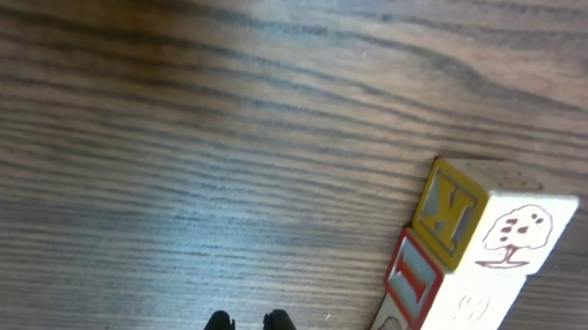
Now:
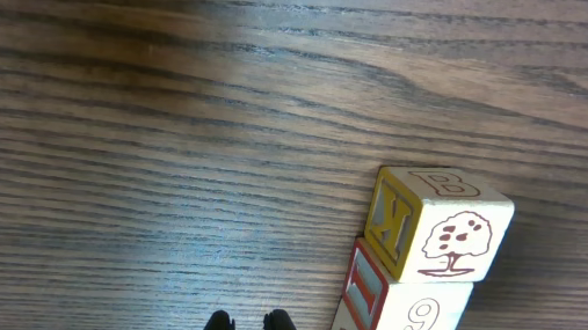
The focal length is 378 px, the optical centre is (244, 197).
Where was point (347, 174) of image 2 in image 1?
[402, 163]
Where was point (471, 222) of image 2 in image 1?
[534, 216]
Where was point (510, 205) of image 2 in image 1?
[574, 200]
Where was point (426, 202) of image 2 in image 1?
[492, 193]
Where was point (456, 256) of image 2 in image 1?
[514, 249]
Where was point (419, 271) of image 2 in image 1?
[476, 262]
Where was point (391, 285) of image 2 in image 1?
[446, 275]
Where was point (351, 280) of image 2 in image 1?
[396, 269]
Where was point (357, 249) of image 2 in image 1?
[405, 239]
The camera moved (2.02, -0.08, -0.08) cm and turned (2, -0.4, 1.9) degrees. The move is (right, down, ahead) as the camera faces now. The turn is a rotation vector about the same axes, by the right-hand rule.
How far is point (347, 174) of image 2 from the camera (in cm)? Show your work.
Match in image 1: (402, 163)
Lens distortion: small
Corrected for the turn = (402, 163) rotated by (-2, 0.4, -1.9) degrees = (404, 171)
Shift in x = 404 - 347 = 57 px
Pixels from centre = 404 - 244 = 160 px
Depth = (focal length * move right - pixels from centre * move ahead) / shift = (378 * 2.02 - 160 * (-0.08)) / 57 = (763.56 - (-12.8)) / 57 = 776.36 / 57 = 13.6 cm
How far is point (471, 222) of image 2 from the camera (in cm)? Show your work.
Match in image 1: (534, 216)
Lens distortion: small
Corrected for the turn = (534, 216) rotated by (-2, 0.4, -1.9) degrees = (539, 220)
Shift in x = 539 - 471 = 68 px
Pixels from centre = 539 - 244 = 295 px
Depth = (focal length * move right - pixels from centre * move ahead) / shift = (378 * 2.02 - 295 * (-0.08)) / 68 = (763.56 - (-23.6)) / 68 = 787.16 / 68 = 11.6 cm
